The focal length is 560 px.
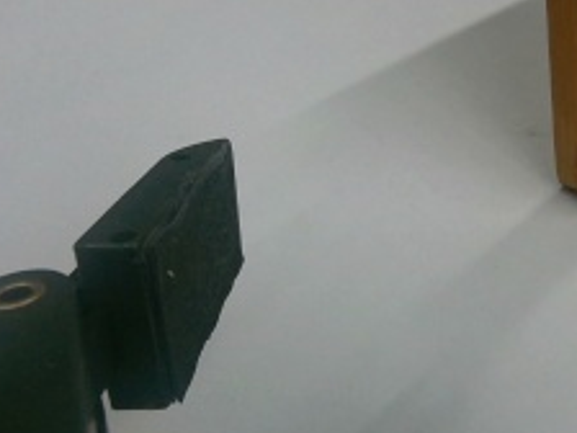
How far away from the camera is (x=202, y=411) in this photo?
0.149 m

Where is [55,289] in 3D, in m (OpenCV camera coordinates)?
(-0.029, 0.009, 0.077)

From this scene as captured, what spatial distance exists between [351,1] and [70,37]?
0.132 m

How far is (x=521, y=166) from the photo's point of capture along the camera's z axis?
20.5 cm

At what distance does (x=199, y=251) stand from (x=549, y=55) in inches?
5.56

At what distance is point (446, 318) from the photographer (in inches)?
6.43

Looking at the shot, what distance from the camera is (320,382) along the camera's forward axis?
0.152 m

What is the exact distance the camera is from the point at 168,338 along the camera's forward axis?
8.1 cm

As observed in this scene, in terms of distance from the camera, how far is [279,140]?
215 millimetres

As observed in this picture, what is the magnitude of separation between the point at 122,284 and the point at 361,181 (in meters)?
0.134

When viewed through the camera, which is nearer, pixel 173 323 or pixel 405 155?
pixel 173 323

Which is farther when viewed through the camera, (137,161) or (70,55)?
(70,55)

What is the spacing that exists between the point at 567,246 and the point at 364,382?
0.285ft

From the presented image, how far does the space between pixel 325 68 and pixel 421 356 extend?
0.140m

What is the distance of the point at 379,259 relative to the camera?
0.179 m

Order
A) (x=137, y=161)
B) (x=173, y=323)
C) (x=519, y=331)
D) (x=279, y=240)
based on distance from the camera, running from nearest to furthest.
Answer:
1. (x=173, y=323)
2. (x=519, y=331)
3. (x=279, y=240)
4. (x=137, y=161)

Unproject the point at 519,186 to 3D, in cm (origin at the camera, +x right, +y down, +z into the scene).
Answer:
(8.6, -1.1, 19.8)

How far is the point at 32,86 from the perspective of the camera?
0.779 ft

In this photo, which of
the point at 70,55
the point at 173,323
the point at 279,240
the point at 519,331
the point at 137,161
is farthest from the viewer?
the point at 70,55

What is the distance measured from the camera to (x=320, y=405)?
0.486 ft

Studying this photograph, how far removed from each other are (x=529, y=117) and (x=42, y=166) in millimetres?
187

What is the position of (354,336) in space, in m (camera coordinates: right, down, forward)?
(0.019, 0.034, 0.161)

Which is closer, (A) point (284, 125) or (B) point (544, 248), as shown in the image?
(B) point (544, 248)
